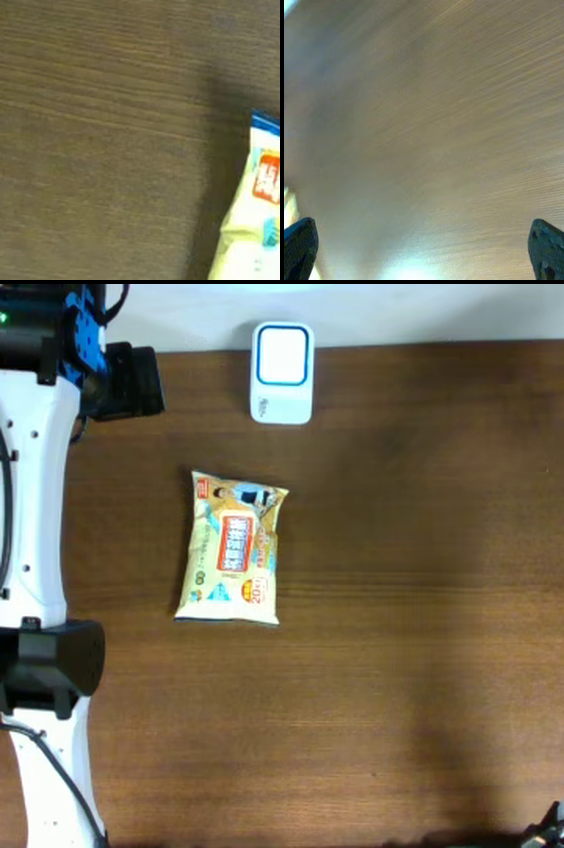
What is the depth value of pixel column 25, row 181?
I'd say 13.8 inches.
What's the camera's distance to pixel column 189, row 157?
Looks like 13.8 inches.
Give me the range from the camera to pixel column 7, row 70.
I'd say 13.6 inches.
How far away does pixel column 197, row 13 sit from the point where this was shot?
It's about 13.6 inches away.
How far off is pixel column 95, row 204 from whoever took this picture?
Maybe 13.8 inches.
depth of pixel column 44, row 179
It's about 13.8 inches away.
